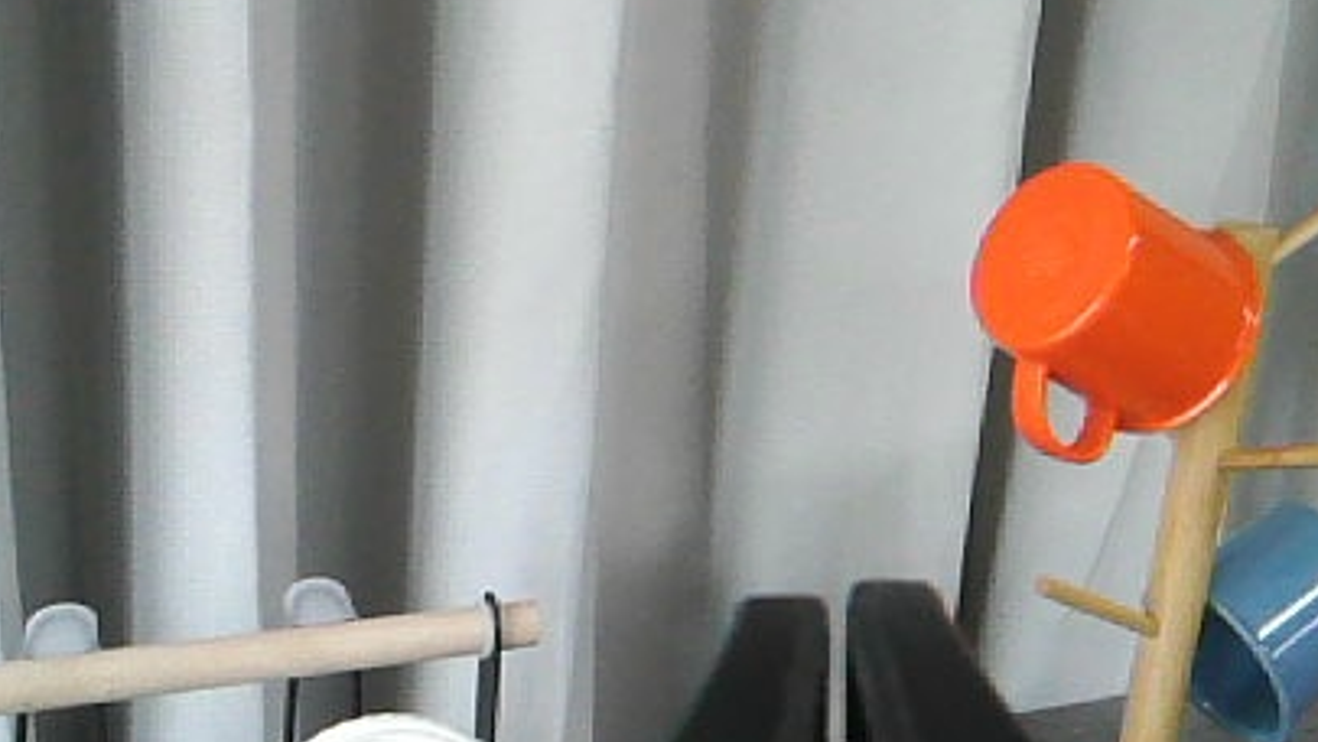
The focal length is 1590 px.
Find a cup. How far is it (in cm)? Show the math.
Location: (1114, 301)
Edges: (1063, 167), (1170, 429)
Apparent size = sqrt((1170 - 1063)^2 + (429 - 167)^2) = 283 px
True size ≈ 9.2 cm
Distance = focal length * true size / apparent size = 1590 * 9.2 / 283 = 51.7 cm
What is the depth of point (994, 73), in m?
0.63
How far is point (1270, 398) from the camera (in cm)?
79.6
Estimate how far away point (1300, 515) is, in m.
0.62
